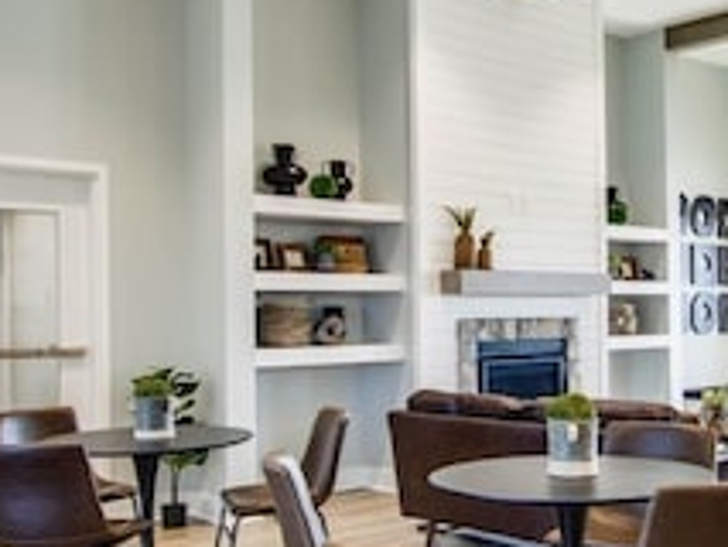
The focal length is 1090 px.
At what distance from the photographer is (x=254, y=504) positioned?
4296 millimetres

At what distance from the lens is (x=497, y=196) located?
764 cm

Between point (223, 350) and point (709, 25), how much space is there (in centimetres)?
522

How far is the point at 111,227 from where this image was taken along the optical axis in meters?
6.57

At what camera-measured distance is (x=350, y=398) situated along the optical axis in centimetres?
759

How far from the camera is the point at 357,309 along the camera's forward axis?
7.57 m

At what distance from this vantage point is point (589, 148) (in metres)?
8.29

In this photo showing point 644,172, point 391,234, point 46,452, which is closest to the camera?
point 46,452

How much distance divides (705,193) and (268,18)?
4.76 metres

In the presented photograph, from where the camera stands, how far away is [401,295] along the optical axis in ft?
23.9

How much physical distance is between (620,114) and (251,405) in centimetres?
498

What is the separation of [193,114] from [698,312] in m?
5.33

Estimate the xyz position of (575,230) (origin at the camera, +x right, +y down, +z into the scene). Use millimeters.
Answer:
(1610, -313, 8130)

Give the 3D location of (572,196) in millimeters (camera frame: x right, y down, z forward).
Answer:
(1579, -566, 8119)

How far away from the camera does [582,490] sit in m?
2.79

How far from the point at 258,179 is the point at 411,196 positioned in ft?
3.30

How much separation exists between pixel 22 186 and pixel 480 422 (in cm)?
297

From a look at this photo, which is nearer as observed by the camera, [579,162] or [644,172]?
[579,162]

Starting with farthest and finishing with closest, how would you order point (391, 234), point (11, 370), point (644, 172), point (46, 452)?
1. point (644, 172)
2. point (391, 234)
3. point (11, 370)
4. point (46, 452)

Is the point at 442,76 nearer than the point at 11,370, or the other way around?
the point at 11,370

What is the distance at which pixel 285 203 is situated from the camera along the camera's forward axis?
680 centimetres

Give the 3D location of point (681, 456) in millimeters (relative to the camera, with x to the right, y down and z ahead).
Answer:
(1071, 614, 3526)

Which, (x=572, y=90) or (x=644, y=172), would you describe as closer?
(x=572, y=90)
